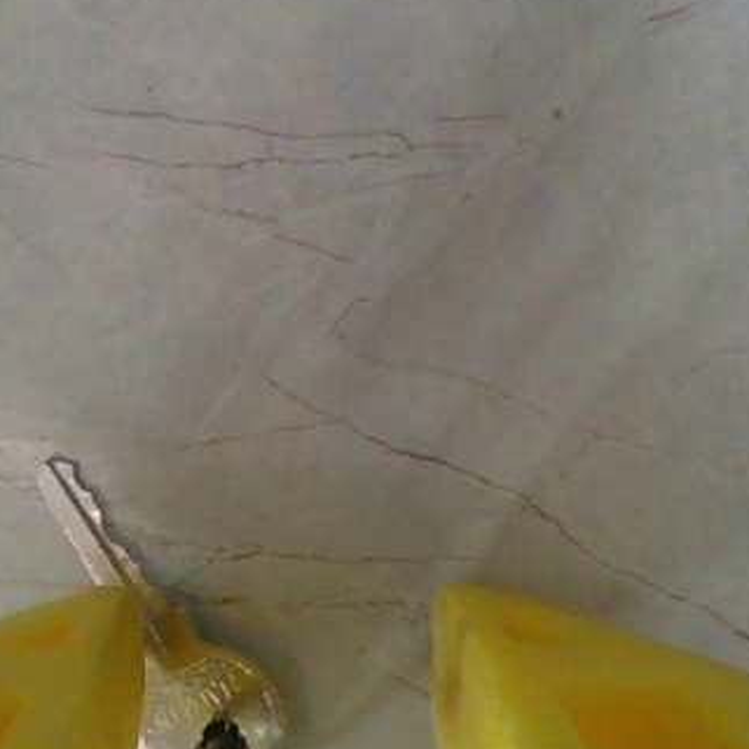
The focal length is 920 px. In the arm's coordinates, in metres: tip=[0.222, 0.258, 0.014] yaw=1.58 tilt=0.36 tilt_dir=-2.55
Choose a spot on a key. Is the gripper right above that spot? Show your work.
Key: pixel (99, 539)
Spot straight below the gripper: (290, 613)
Gap right in the image ≈ -0.021 m
Gap up in the image ≈ 0.006 m
Image right, in the arm's axes = (cos(yaw), sin(yaw)) = (cos(1.58), sin(1.58)) = (-0.009, 1.000)
Image up, in the arm's axes = (-sin(yaw), cos(yaw)) = (-1.000, -0.009)
Move = gap right × image right + gap up × image up = -0.021 × (-0.009, 1.000) + 0.006 × (-1.000, -0.009) = (-0.006, -0.021) m
New position = tip + move = (0.222, 0.258) + (-0.006, -0.021) = (0.216, 0.237) m
Length of the move = √((-0.006)² + (-0.021)²) = 0.022 m
Lined up (within 0.02 m)? 0.022 ≥ 0.02, so no
